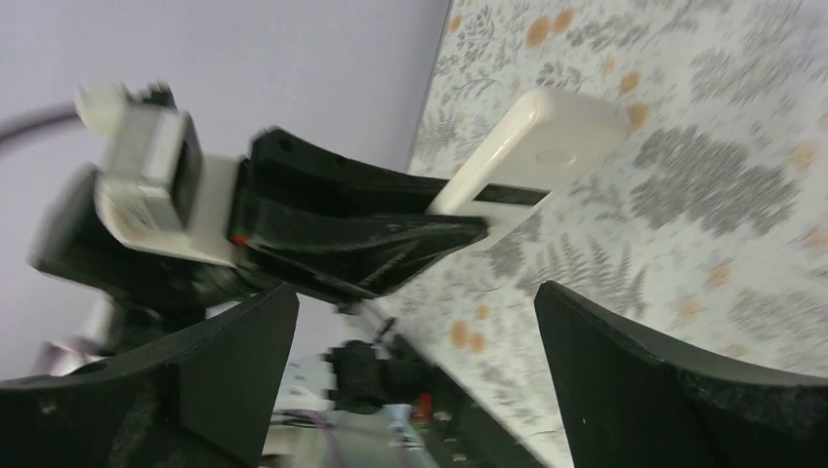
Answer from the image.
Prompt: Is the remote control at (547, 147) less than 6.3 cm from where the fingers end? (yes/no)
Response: No

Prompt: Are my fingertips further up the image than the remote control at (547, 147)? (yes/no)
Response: No

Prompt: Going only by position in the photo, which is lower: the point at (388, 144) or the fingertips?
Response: The fingertips

